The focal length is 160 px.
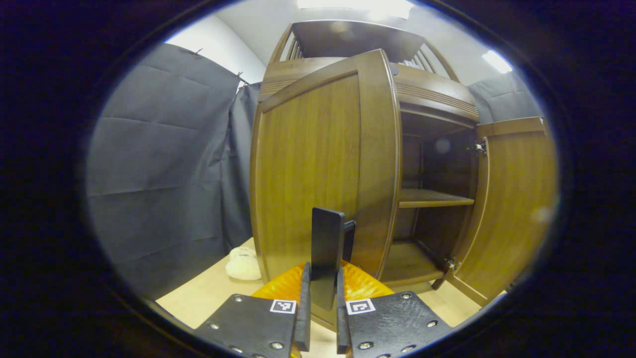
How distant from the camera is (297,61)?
0.144 meters

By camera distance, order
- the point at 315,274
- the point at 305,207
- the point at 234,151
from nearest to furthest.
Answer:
the point at 315,274, the point at 305,207, the point at 234,151

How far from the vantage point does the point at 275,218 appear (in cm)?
15.3

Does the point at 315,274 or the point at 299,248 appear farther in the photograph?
the point at 299,248

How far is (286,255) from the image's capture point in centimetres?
14.9

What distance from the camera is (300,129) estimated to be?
13.5 centimetres

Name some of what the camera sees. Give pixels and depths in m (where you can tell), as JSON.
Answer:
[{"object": "matt black handle", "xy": [326, 248]}, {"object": "shoe cabinet", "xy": [318, 149], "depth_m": 0.128}]

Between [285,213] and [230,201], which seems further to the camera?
[230,201]

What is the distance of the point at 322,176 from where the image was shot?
0.128 meters

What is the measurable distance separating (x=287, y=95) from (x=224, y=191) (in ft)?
3.043

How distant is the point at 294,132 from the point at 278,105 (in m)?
0.045

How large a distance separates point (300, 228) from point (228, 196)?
912mm

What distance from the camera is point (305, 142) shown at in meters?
0.133

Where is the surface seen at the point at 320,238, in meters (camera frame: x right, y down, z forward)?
(0.002, 0.042, 0.097)

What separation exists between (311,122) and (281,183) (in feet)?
0.229

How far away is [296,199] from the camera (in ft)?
0.463

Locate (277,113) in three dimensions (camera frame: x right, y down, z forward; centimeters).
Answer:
(-4.1, -8.0, 14.6)

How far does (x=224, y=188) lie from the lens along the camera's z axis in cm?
86.6
